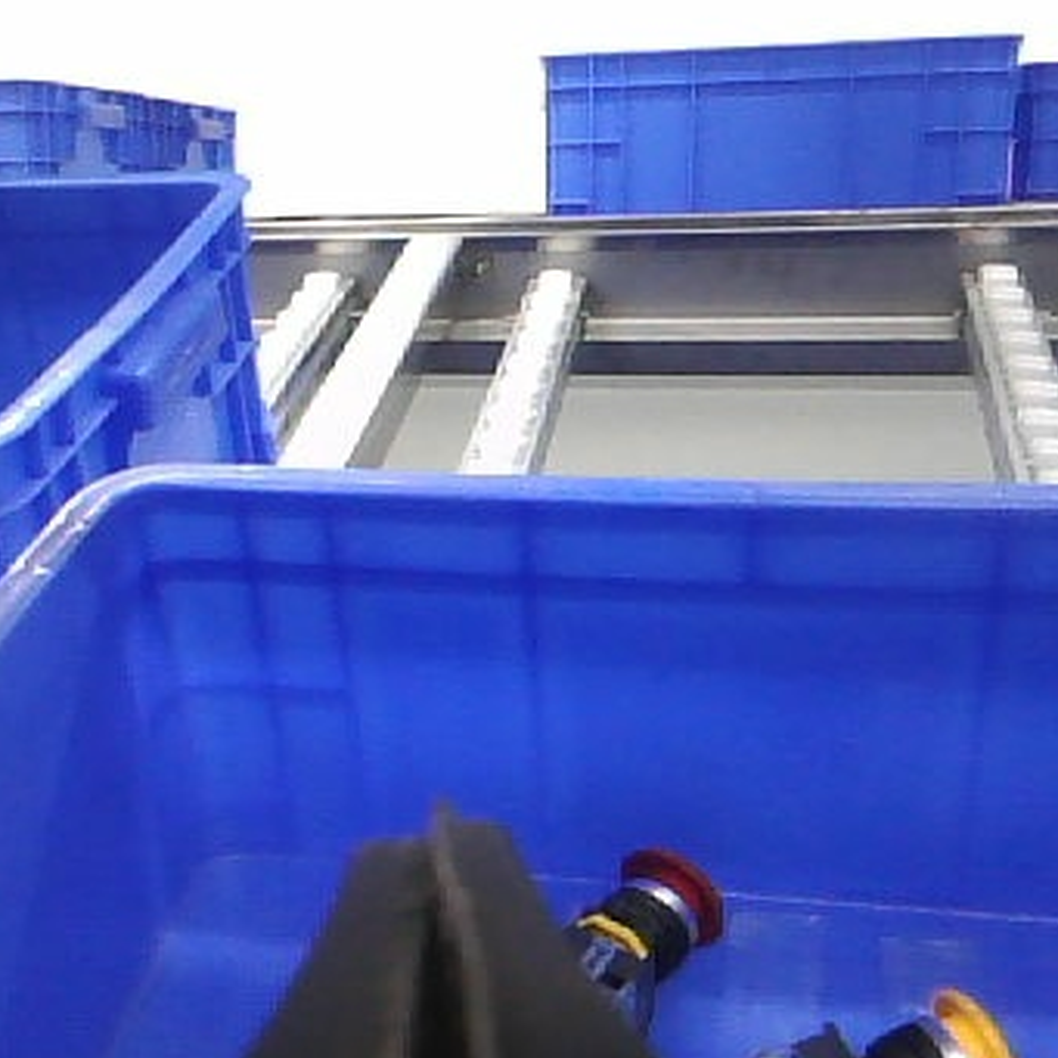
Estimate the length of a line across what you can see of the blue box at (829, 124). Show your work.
Physical size ~ 41.5 cm
Edge pixels: (551, 132), (1013, 120)
Size in the image = sqrt((1013 - 551)**2 + (132 - 120)**2) = 462 px
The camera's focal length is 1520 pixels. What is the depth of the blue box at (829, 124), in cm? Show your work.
Depth = focal length * physical size / size in the image = 1520 * 41.5 / 462 = 136.5 cm
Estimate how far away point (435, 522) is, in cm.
47.9
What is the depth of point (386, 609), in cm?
49.9
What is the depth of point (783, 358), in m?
1.08
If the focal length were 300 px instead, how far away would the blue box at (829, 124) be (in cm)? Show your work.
Depth = focal length * physical size / size in the image = 300 * 41.5 / 462 = 26.9 cm
